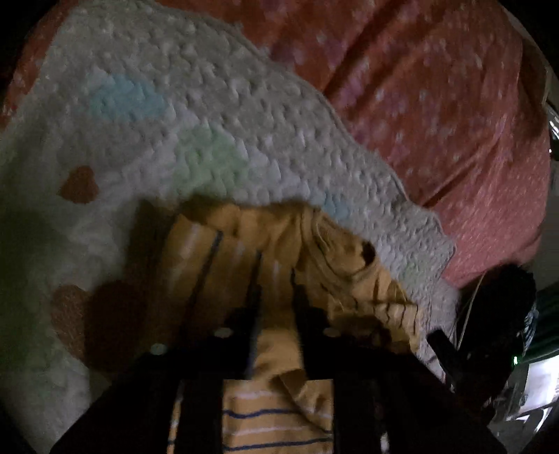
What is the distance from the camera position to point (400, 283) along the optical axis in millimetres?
370

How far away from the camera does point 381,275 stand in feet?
1.019

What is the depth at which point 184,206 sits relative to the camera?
0.648ft

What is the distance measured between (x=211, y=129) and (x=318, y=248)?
0.178 metres

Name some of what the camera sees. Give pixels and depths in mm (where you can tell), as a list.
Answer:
- white quilted blanket (167,104): 170 mm
- red dotted bedcover (436,104): 172 mm
- small yellow striped garment (279,265)

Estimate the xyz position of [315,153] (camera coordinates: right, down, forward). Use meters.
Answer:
(0.044, -0.096, 0.239)

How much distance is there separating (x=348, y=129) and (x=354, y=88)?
0.172 feet

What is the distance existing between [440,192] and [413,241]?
0.117 metres

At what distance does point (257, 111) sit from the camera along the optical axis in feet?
0.648

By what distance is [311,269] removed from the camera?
235 millimetres

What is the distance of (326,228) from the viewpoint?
25.6cm

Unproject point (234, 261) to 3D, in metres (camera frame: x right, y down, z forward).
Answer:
(-0.034, 0.021, 0.167)

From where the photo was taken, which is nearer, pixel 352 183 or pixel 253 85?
pixel 253 85

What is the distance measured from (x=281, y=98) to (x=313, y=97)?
0.035 metres

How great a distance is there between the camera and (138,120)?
16.4 cm

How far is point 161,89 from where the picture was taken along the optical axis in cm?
15.9

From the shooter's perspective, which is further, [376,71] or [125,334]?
[376,71]

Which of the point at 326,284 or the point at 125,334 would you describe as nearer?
the point at 125,334
